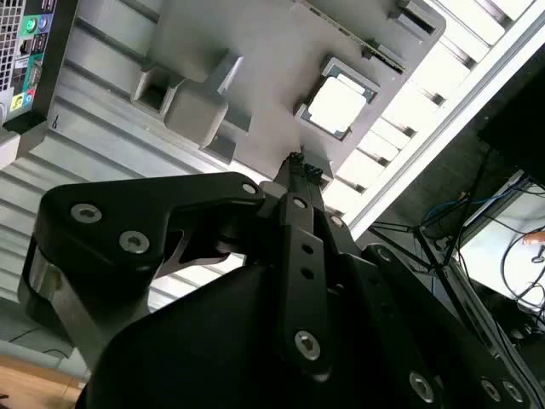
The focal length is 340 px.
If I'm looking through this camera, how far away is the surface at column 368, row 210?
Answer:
~0.399 m.
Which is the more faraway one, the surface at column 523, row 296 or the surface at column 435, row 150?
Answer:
The surface at column 523, row 296.
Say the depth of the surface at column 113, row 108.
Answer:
~0.338 m.
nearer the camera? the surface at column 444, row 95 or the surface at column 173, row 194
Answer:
The surface at column 173, row 194.
